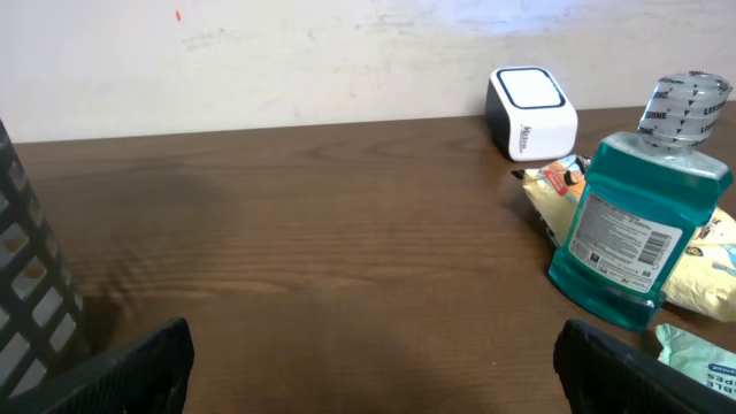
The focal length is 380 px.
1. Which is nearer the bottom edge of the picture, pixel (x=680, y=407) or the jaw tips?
pixel (x=680, y=407)
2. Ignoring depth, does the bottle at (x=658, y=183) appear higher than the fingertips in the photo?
yes
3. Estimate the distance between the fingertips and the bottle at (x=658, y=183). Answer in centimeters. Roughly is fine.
approx. 22 cm
